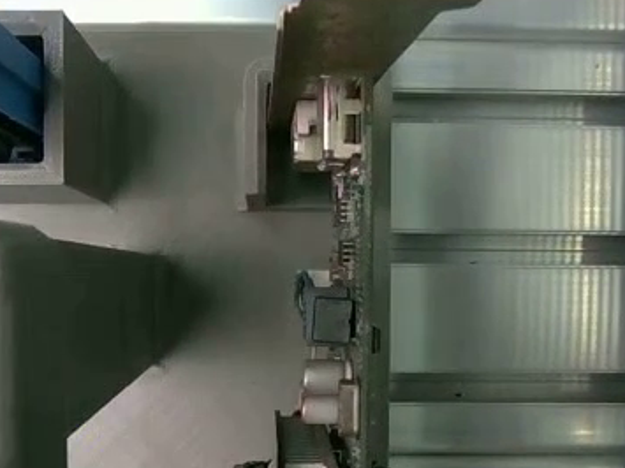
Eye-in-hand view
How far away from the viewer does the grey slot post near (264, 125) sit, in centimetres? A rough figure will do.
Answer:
15
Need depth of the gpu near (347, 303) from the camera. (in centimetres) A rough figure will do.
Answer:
13
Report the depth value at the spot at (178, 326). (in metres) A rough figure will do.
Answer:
0.19
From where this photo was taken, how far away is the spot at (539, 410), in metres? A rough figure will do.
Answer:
0.20
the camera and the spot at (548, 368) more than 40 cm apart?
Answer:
No.
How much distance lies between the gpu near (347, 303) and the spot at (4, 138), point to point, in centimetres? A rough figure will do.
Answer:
8
